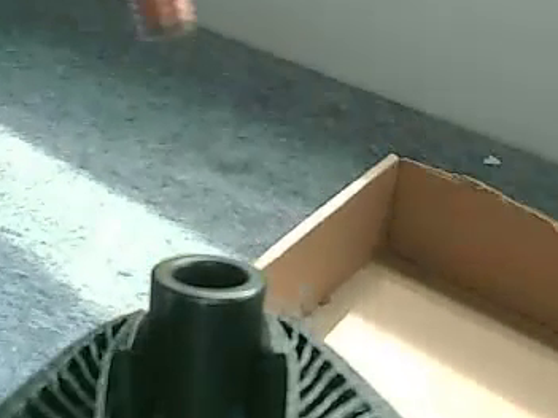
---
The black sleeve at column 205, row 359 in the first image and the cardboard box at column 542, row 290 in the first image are 0.241 meters apart.
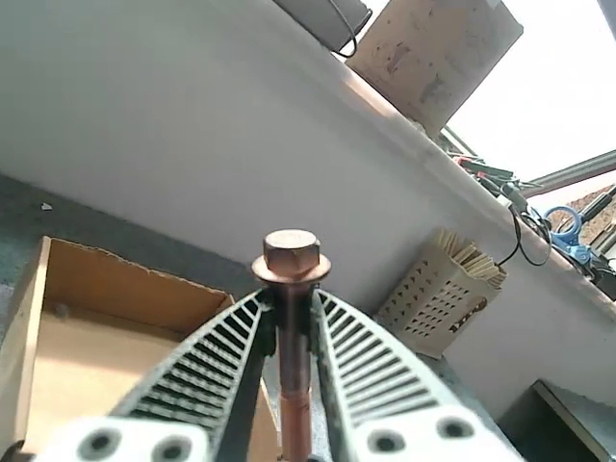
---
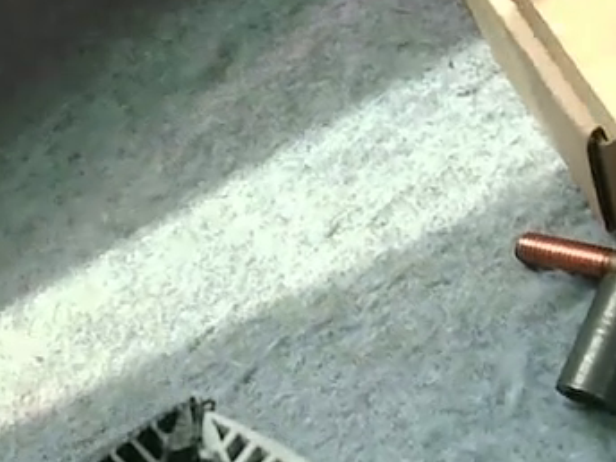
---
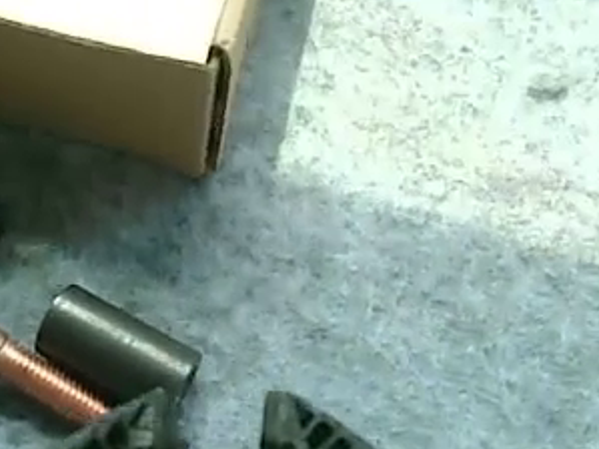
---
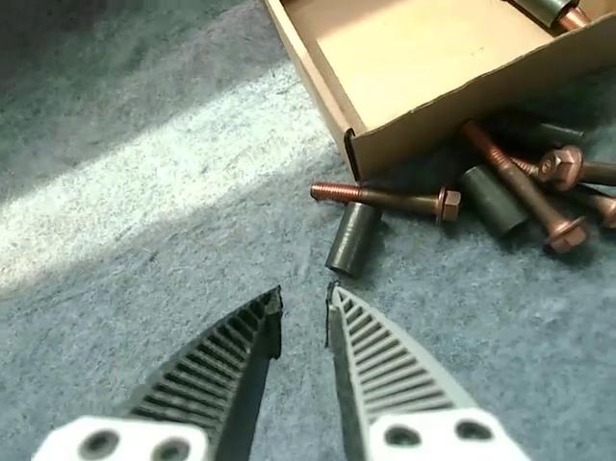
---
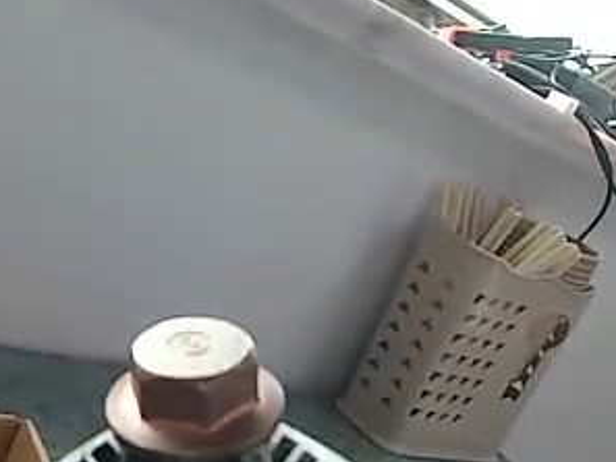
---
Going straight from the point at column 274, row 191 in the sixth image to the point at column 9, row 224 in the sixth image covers 0.166 meters.
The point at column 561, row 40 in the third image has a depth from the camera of 0.281 meters.
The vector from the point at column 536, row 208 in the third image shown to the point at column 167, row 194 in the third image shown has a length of 0.149 meters.
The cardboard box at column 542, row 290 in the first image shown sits 0.318 meters from the camera.
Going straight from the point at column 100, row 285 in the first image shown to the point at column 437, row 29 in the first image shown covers 0.282 meters.
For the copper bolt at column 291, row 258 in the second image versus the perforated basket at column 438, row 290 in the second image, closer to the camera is the copper bolt.
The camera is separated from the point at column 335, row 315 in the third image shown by 0.270 meters.
